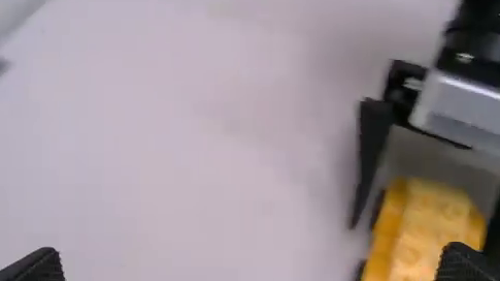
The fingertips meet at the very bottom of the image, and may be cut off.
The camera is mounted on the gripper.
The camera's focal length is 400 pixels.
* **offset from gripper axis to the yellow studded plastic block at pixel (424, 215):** 3.8 in right, 2.8 in down
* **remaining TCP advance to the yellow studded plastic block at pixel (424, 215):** 4.2 in
